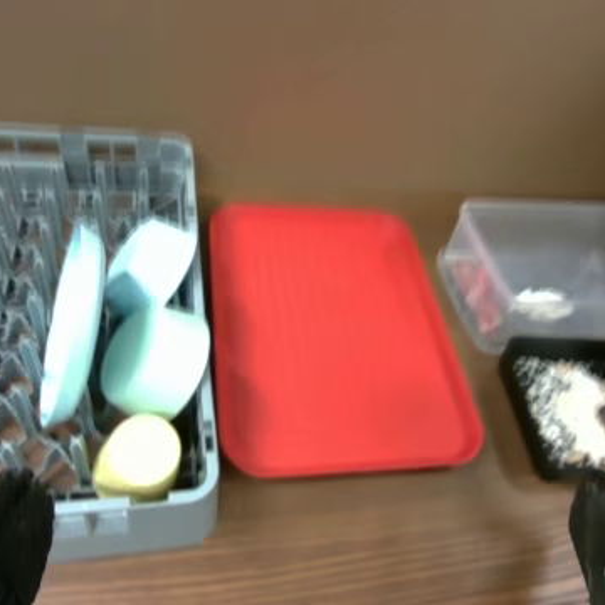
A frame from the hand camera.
<question>How wide should I open the fingers to get around the cup seen at (138, 454)?</question>
<answer>68 mm</answer>
<question>How far off is the cup seen at (138, 454) from whoever took this picture?</question>
<answer>438 mm</answer>
